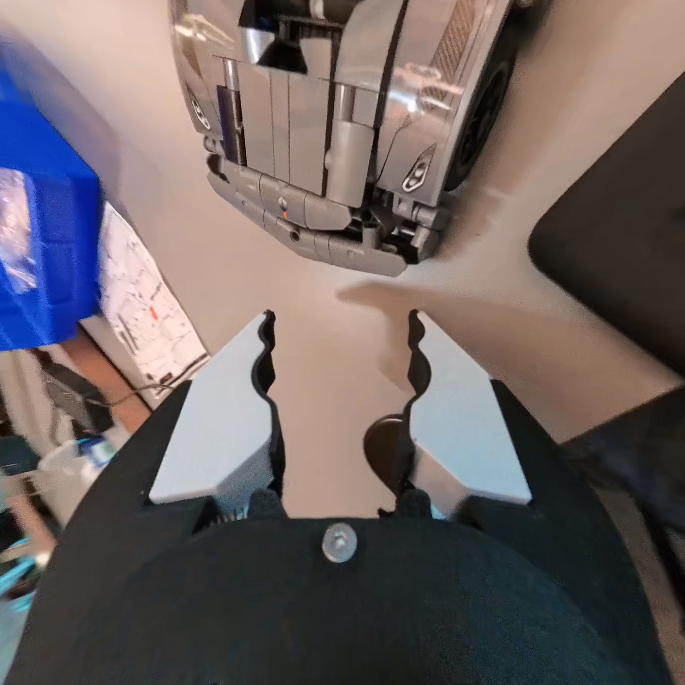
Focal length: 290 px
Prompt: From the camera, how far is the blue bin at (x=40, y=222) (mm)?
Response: 236 mm

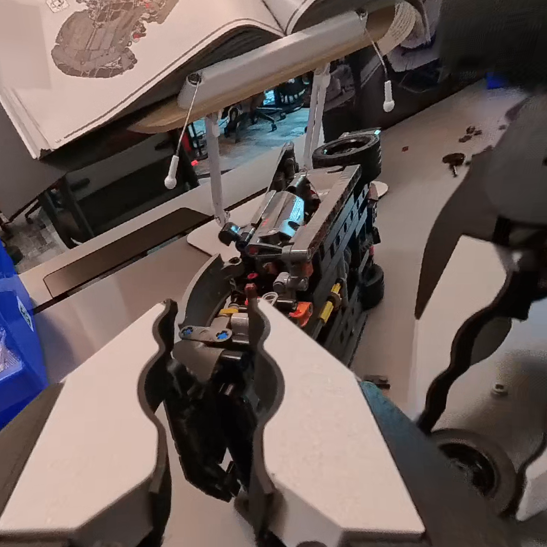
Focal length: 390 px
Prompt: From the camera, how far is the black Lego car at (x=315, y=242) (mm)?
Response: 194 mm

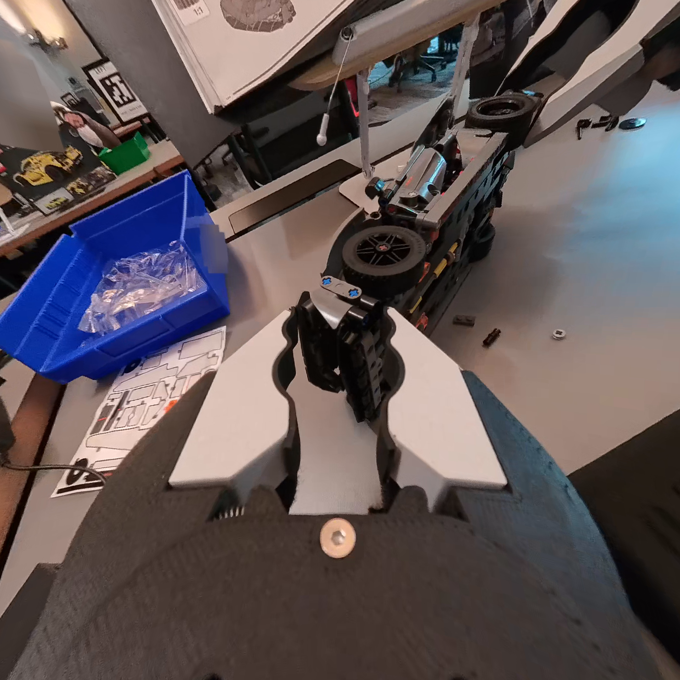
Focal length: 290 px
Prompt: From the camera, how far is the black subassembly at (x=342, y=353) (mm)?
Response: 139 mm

